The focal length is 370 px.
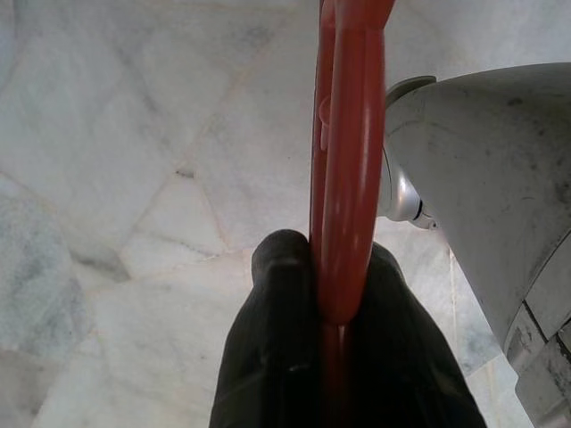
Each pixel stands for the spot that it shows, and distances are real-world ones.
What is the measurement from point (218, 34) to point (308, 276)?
22.48 inches

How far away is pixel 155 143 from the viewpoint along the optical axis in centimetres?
60.3

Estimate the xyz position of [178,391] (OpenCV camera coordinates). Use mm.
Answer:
(-217, 359, 725)

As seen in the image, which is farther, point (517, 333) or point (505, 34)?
point (505, 34)

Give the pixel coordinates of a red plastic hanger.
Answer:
(343, 160)

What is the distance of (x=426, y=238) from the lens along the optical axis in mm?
611

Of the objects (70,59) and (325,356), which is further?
(70,59)

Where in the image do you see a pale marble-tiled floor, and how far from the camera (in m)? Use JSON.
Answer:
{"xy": [134, 177], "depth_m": 0.621}

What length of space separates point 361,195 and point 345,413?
3.6 cm

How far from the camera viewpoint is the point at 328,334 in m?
0.063

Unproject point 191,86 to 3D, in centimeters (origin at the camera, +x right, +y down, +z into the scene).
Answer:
(-15.2, -19.9, 57.4)

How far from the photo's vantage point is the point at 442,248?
24.19 inches

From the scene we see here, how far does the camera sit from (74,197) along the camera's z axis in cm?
64.0

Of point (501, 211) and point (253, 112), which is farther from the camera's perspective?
point (253, 112)

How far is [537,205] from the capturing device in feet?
0.324

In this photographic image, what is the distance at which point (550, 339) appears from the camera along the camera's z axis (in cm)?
9.5

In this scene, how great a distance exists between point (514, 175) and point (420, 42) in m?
0.497

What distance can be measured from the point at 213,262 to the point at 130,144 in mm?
243

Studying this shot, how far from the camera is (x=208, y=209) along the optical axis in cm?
62.0
